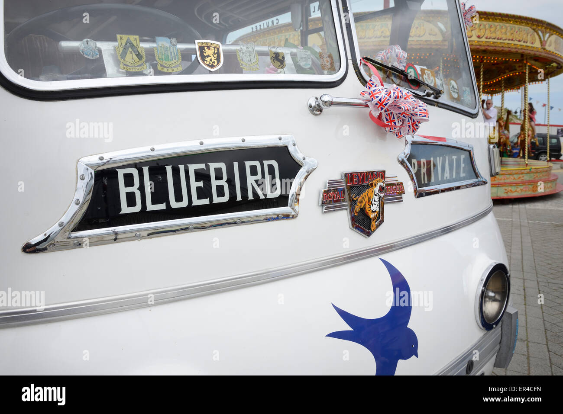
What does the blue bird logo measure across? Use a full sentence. The width across the blue bird logo works out to 0.32m.
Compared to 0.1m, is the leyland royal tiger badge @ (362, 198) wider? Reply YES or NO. YES
